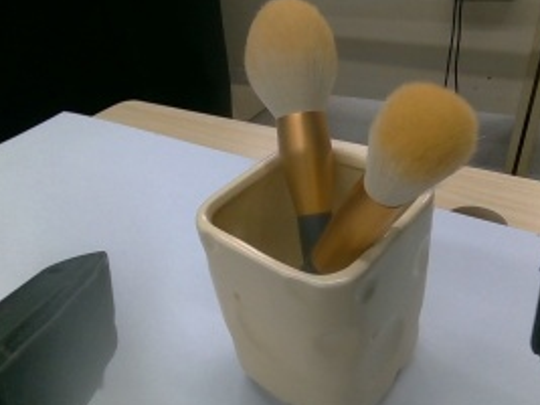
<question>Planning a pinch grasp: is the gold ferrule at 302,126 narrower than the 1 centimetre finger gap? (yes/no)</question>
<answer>no</answer>
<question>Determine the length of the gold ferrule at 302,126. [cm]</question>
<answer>Roughly 4.4 centimetres at its longest.</answer>
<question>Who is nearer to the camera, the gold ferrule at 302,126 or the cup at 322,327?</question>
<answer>The cup is closer to the camera.</answer>
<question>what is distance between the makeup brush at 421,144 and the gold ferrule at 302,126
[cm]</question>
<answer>Approximately 8.3 centimetres.</answer>
